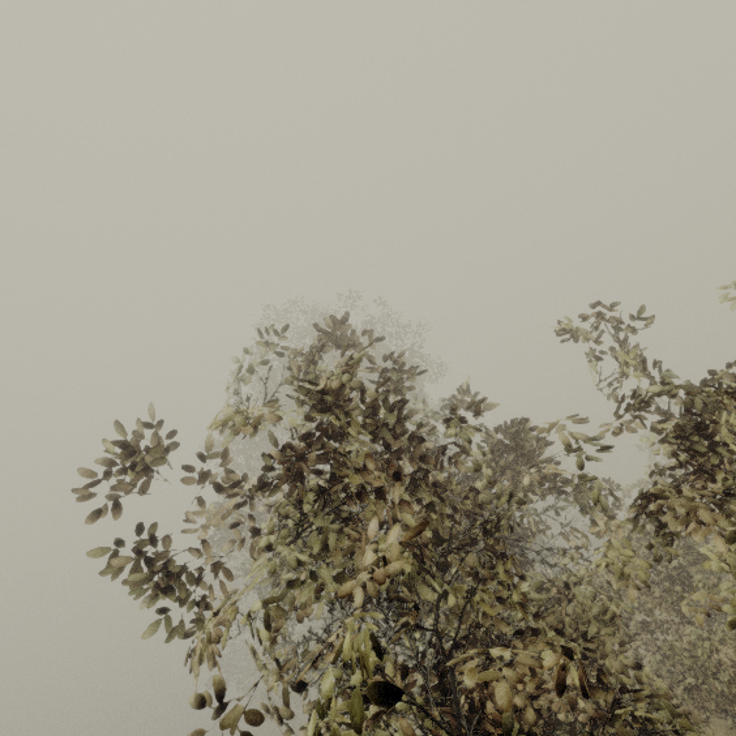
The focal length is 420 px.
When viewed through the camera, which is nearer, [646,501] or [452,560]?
[646,501]

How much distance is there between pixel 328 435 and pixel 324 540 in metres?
0.81

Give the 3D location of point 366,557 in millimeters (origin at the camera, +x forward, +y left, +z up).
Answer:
(2099, 17, -952)

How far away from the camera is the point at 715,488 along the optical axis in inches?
132

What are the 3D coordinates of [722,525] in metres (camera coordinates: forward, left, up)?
(3.15, -2.57, -1.16)

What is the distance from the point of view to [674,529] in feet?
10.7

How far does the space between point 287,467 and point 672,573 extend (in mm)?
8581

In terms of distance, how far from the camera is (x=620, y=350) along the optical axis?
12.7 feet

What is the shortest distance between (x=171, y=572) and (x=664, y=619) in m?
9.27

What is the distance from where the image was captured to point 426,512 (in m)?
3.88

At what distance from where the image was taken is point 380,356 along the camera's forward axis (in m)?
19.1

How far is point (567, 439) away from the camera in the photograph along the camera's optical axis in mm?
3316

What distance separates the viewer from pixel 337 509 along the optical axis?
3324mm

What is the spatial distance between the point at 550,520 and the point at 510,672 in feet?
109

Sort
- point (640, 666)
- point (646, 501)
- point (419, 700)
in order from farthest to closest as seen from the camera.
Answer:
point (640, 666)
point (646, 501)
point (419, 700)

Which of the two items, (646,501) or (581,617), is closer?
(646,501)

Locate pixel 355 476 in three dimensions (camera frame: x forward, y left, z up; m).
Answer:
(2.81, 0.09, -0.74)

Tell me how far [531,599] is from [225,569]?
440 cm

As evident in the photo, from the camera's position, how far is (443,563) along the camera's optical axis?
398 cm

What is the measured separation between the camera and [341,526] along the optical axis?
3.19 m

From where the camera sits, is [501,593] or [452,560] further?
[452,560]

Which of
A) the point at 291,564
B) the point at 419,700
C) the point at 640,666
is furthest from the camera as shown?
the point at 640,666
